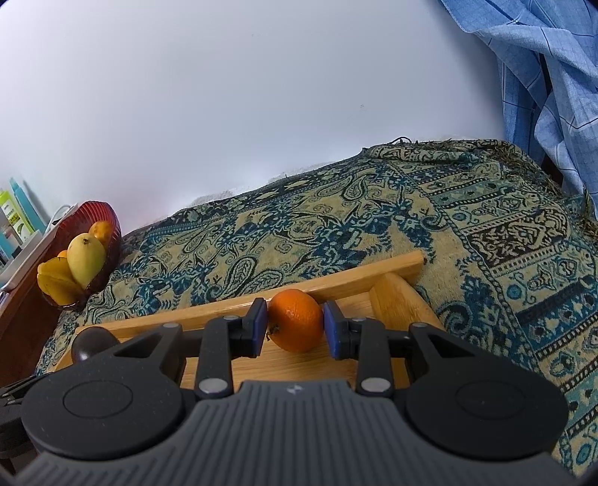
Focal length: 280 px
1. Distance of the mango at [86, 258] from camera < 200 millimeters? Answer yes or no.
No.
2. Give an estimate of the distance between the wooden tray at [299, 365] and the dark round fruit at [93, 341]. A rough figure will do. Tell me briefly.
That's roughly 156 millimeters.
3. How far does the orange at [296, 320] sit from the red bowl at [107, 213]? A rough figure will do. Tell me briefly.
447 millimeters or so.
